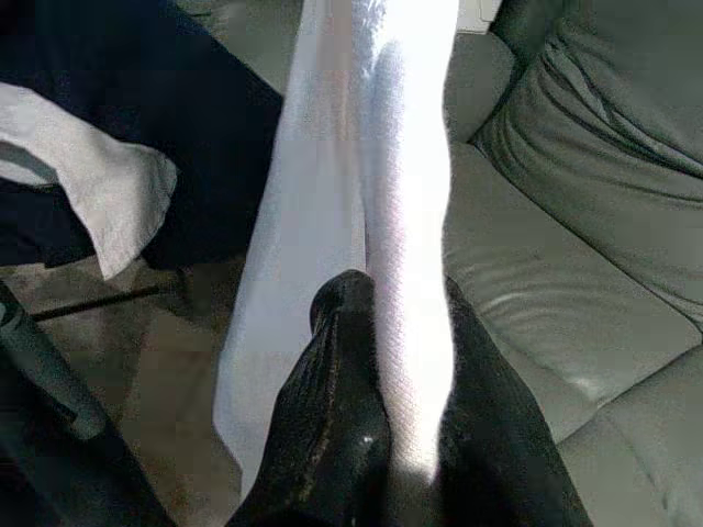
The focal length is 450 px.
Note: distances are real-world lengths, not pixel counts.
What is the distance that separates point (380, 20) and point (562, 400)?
0.523 meters

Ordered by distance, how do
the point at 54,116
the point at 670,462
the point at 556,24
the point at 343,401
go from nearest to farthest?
the point at 343,401 → the point at 54,116 → the point at 670,462 → the point at 556,24

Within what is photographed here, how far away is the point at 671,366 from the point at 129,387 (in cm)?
88.1

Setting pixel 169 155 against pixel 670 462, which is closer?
pixel 169 155

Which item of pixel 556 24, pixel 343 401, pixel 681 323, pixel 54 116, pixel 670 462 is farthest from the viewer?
pixel 556 24

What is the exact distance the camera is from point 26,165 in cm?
29.1

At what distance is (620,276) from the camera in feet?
2.158

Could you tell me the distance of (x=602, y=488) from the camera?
0.425 meters

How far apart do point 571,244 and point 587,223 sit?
0.047m

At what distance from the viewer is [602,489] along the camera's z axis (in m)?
0.424

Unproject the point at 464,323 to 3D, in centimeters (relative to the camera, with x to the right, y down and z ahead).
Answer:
(1.7, 1.0, 6.7)

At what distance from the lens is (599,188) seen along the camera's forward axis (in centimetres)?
68.1

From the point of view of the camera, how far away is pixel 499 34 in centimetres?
87.6

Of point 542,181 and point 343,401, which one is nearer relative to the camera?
point 343,401

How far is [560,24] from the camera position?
74.7cm

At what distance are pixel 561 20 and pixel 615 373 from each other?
0.585m

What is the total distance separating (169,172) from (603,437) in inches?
19.57

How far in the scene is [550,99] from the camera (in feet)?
2.395

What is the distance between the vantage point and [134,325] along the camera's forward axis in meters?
0.877

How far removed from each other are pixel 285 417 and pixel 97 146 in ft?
1.008

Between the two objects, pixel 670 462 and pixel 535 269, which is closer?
pixel 670 462

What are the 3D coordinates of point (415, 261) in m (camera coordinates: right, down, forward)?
(0.009, 0.001, 0.061)

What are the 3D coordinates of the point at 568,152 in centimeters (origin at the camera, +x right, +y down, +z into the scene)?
(34.5, -16.9, 70.7)
